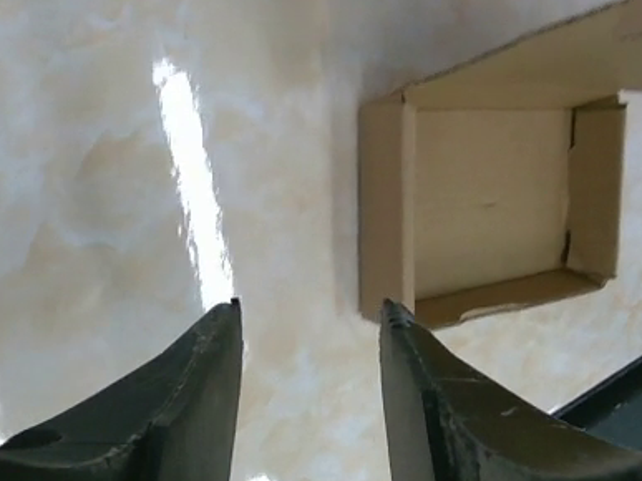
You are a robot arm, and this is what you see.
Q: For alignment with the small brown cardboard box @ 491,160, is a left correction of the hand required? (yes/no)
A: No
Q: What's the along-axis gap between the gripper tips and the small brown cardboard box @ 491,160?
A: Roughly 12.7 cm
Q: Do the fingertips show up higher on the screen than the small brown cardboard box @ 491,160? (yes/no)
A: No
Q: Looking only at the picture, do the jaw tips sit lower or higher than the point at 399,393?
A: Higher
